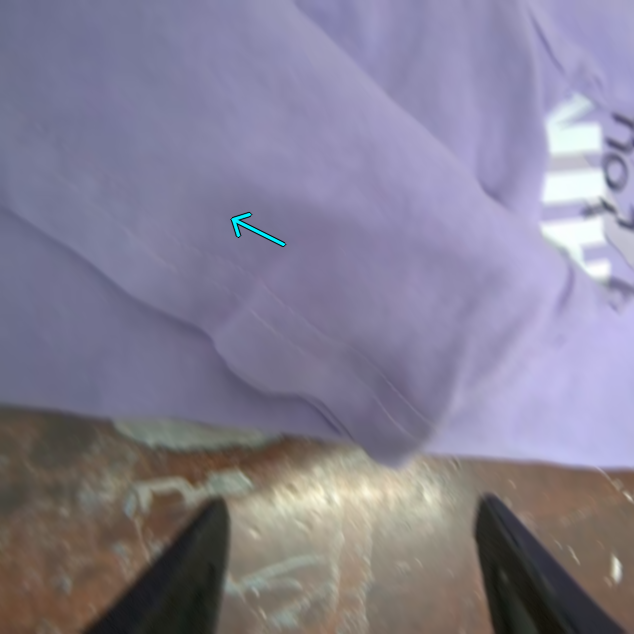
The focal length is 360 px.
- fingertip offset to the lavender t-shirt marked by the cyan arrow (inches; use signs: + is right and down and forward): -1.2, -2.6, 1.2
